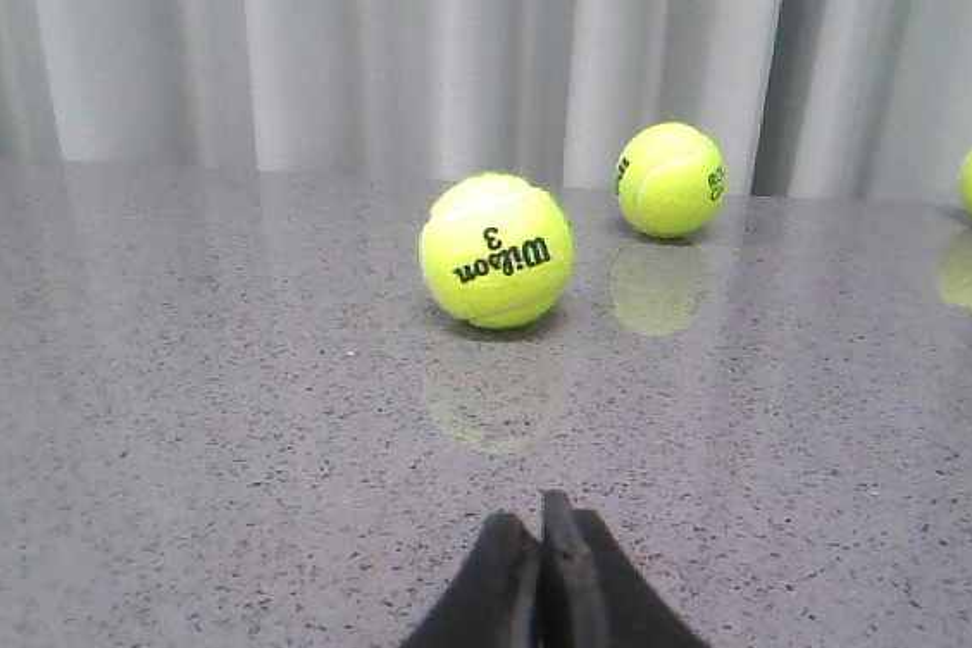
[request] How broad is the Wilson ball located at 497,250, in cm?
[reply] 6.8 cm
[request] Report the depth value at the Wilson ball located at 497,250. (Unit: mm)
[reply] 365 mm
